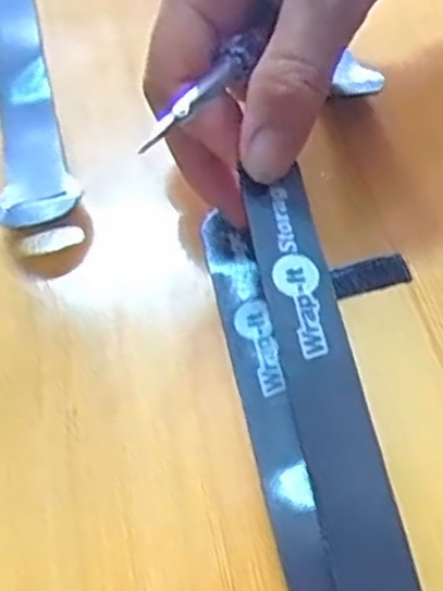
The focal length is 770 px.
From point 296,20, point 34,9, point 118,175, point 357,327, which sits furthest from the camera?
point 118,175

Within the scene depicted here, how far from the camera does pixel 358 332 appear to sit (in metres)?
0.231

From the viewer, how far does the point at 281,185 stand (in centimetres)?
22.2

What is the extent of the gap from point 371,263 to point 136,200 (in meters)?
0.141

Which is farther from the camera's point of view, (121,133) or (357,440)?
(121,133)

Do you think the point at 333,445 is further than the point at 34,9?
No

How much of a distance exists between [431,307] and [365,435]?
1.91 inches

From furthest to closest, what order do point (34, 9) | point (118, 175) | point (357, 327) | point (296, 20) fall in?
1. point (118, 175)
2. point (34, 9)
3. point (357, 327)
4. point (296, 20)

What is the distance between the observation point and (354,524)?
0.205 m

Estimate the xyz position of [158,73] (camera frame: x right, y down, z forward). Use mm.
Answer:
(-18, -64, 220)

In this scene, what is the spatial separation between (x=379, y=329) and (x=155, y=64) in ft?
0.335

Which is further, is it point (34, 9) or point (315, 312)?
point (34, 9)

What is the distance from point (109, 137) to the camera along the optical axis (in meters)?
0.328

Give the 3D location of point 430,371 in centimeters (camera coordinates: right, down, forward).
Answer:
(6.2, 2.2, 22.7)

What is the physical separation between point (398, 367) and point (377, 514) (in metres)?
0.044

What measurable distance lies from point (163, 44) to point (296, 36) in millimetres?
38

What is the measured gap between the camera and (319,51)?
0.672ft

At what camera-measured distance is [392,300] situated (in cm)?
23.3

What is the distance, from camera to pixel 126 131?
327 mm

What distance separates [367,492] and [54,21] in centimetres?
21.5

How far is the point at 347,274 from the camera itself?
0.235m

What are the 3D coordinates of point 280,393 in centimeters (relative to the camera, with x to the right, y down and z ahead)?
(1.6, 2.7, 21.6)

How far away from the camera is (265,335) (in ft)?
0.741
